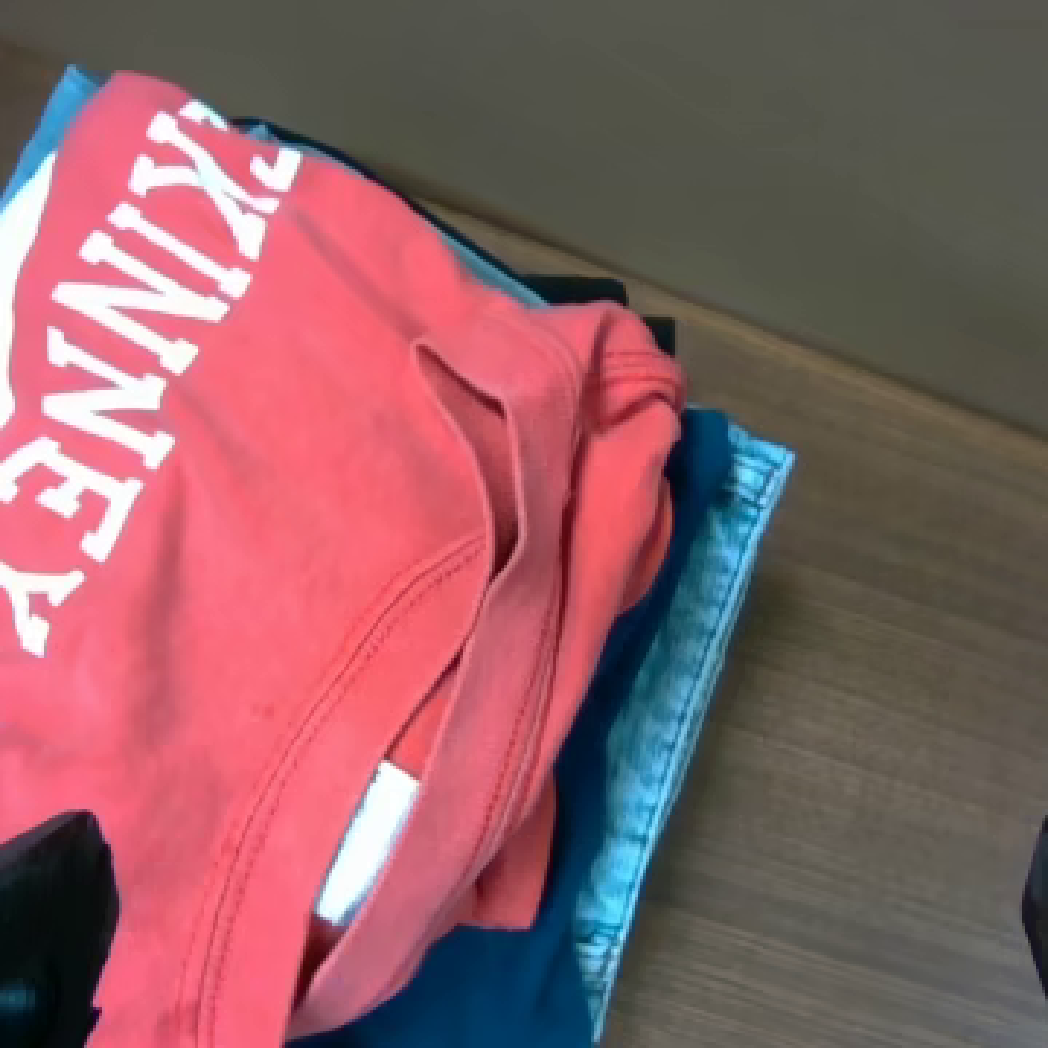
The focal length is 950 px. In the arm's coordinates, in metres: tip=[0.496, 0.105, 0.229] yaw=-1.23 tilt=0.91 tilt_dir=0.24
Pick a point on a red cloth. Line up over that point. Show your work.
Red cloth: at (333, 519)
Going straight down, the gripper lands at: (496, 926)
Gap right in the image ~ -0.044 m
Gap up in the image ~ 0.083 m
Image right, in the arm's axes = (cos(yaw), sin(yaw)) = (cos(-1.23), sin(-1.23)) = (0.334, -0.942)
Image up, in the arm's axes = (-sin(yaw), cos(yaw)) = (0.942, 0.334)
Move = gap right * image right + gap up * image up = -0.044 * (0.334, -0.942) + 0.083 * (0.942, 0.334) = (0.063, 0.069) m
New position = tip + move = (0.496, 0.105) + (0.063, 0.069) = (0.559, 0.174) m
Distance to move = sqrt(0.063**2 + 0.069**2) = 0.093 m
Lined up to begin with (within 0.02 m)? 0.093 >= 0.02, so no
